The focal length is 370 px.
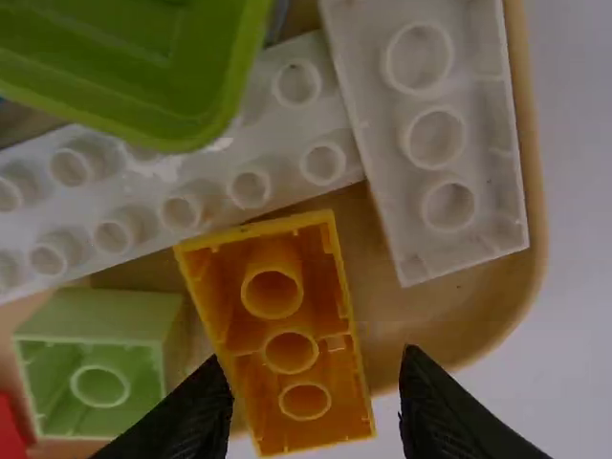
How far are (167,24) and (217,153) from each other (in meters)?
0.024

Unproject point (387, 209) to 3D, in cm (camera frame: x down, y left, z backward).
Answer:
(-0.5, -1.7, -8.5)

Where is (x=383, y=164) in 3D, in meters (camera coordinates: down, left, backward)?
(-0.015, -0.015, -0.080)

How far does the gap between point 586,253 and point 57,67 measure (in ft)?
0.427

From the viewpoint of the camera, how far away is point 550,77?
8.9 centimetres

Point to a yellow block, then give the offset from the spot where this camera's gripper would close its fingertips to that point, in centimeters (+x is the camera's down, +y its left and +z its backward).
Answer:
[330, 373], offset (0.1, -0.4, 0.1)

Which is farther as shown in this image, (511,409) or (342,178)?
(511,409)

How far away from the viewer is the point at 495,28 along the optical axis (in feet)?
0.229

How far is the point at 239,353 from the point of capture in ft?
0.267

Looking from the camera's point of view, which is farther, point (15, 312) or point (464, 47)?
point (15, 312)

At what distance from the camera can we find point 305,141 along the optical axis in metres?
0.078

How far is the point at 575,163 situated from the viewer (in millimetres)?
98

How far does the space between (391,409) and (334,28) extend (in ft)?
0.390

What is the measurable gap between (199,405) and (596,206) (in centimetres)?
11.2

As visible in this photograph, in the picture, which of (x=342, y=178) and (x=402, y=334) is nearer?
(x=342, y=178)

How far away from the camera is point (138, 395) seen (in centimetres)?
9.0

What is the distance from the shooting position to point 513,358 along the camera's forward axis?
0.403 ft

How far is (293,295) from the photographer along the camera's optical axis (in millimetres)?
80
